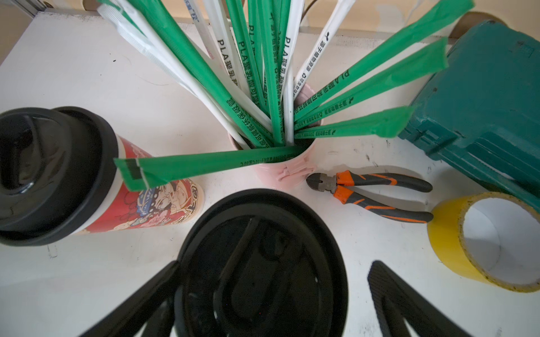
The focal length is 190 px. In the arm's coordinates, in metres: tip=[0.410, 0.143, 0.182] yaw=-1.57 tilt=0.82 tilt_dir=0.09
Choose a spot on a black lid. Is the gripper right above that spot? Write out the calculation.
Black lid: at (59, 146)
Going straight down, the gripper lands at: (286, 252)
Gap right in the image ≈ -0.134 m
Gap up in the image ≈ 0.063 m
Image right, in the arm's axes = (cos(yaw), sin(yaw)) = (cos(-1.57), sin(-1.57)) = (0.001, -1.000)
Image up, in the arm's axes = (-sin(yaw), cos(yaw)) = (1.000, 0.001)
Move = gap right · image right + gap up · image up = -0.134 · (0.001, -1.000) + 0.063 · (1.000, 0.001) = (0.063, 0.134) m
Target = tip + move = (0.410, 0.143) + (0.063, 0.134) = (0.473, 0.277) m
Distance to move = √(0.063² + 0.134²) = 0.148 m
Lined up (within 0.02 m)? 0.148 ≥ 0.02, so no
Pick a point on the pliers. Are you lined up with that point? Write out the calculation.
Pliers: at (323, 183)
Going straight down, the gripper lands at: (286, 252)
Gap right in the image ≈ 0.053 m
Gap up in the image ≈ 0.084 m
Image right, in the arm's axes = (cos(yaw), sin(yaw)) = (cos(-1.57), sin(-1.57)) = (0.001, -1.000)
Image up, in the arm's axes = (-sin(yaw), cos(yaw)) = (1.000, 0.001)
Move = gap right · image right + gap up · image up = 0.053 · (0.001, -1.000) + 0.084 · (1.000, 0.001) = (0.084, -0.053) m
Target = tip + move = (0.410, 0.143) + (0.084, -0.053) = (0.494, 0.090) m
Distance to move = √(0.084² + (-0.053)²) = 0.099 m
Lined up (within 0.02 m)? 0.099 ≥ 0.02, so no
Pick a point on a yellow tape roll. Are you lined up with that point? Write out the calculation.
Yellow tape roll: at (445, 227)
Going straight down, the gripper lands at: (286, 252)
Gap right in the image ≈ 0.184 m
Gap up in the image ≈ 0.029 m
Image right, in the arm's axes = (cos(yaw), sin(yaw)) = (cos(-1.57), sin(-1.57)) = (0.001, -1.000)
Image up, in the arm's axes = (-sin(yaw), cos(yaw)) = (1.000, 0.001)
Move = gap right · image right + gap up · image up = 0.184 · (0.001, -1.000) + 0.029 · (1.000, 0.001) = (0.029, -0.184) m
Target = tip + move = (0.410, 0.143) + (0.029, -0.184) = (0.439, -0.041) m
Distance to move = √(0.029² + (-0.184)²) = 0.186 m
Lined up (within 0.02 m)? 0.186 ≥ 0.02, so no
